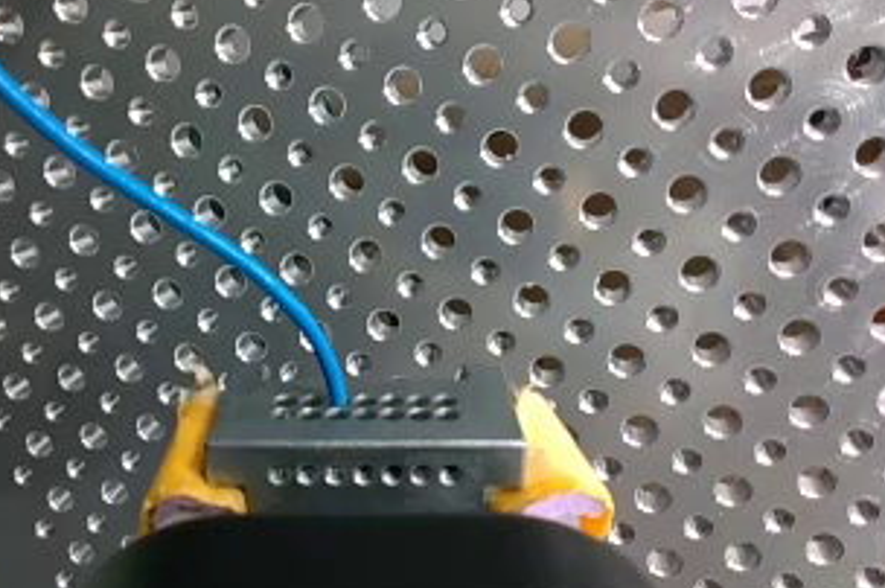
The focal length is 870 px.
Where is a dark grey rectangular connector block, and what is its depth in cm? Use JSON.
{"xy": [409, 452], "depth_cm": 10.9}
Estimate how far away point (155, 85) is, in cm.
23.0
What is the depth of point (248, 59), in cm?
22.2
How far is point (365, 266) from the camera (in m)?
0.235
